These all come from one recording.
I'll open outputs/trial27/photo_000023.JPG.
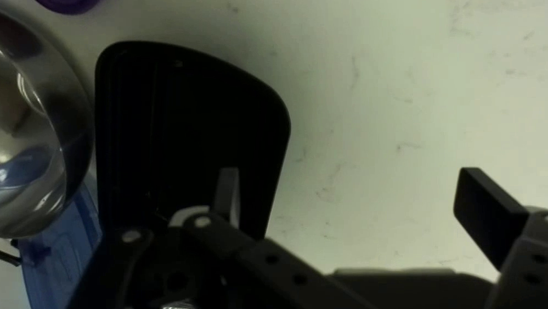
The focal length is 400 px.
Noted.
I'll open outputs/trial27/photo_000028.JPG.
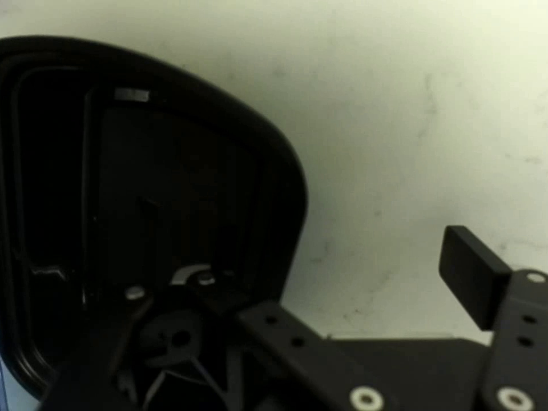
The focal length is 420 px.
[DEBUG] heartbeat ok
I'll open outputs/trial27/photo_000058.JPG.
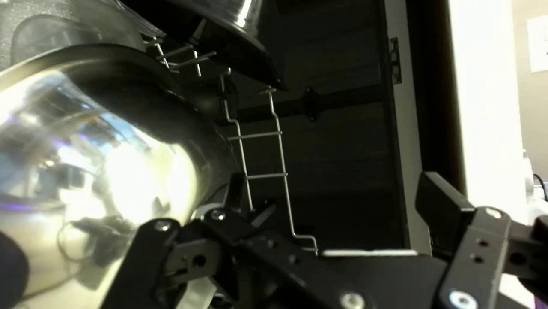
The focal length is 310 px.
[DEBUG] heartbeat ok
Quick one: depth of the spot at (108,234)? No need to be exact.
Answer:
19 centimeters
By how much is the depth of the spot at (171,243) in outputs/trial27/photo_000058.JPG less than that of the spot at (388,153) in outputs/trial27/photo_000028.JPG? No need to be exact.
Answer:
8 centimeters
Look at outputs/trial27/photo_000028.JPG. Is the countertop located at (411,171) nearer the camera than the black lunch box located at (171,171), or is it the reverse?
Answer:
The countertop
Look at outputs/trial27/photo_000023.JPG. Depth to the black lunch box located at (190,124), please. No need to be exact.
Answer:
35 centimeters
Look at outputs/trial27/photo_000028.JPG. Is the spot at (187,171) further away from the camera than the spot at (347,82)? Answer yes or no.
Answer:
Yes
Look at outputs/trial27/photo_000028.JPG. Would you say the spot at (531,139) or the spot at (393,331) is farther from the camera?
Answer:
The spot at (393,331)
